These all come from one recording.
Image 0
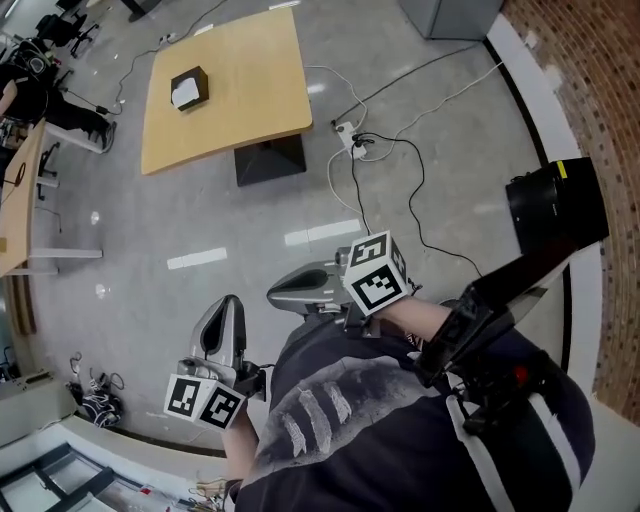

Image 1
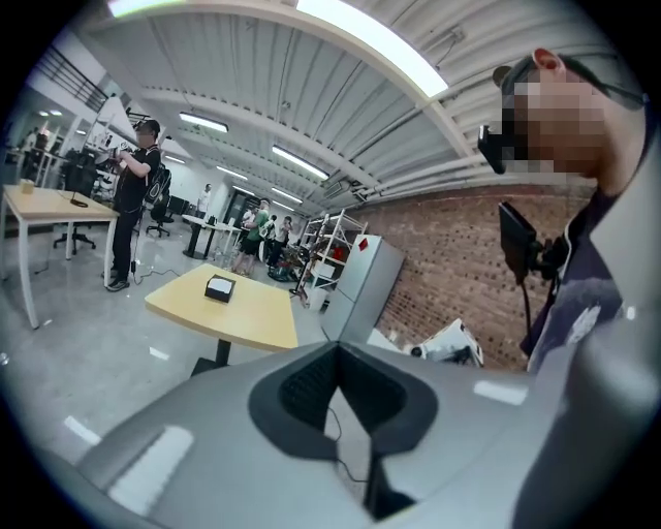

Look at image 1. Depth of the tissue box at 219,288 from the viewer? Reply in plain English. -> About 1.9 feet from the camera.
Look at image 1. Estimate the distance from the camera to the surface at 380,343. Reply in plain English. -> Estimated at 6.2 feet.
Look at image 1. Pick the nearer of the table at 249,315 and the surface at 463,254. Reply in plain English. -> Should be the table at 249,315.
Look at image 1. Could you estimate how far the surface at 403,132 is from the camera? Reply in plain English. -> Depth: 5.1 feet.
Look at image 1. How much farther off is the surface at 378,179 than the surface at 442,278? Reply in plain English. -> Around 4.5 feet deeper.
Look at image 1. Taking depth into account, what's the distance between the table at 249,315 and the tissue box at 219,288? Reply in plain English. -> It's about 0.6 feet.
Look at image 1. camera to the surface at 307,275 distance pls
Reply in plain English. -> The surface at 307,275 sits about 12.2 feet away.
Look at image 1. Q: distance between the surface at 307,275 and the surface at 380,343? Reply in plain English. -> Looks like 7.7 feet.
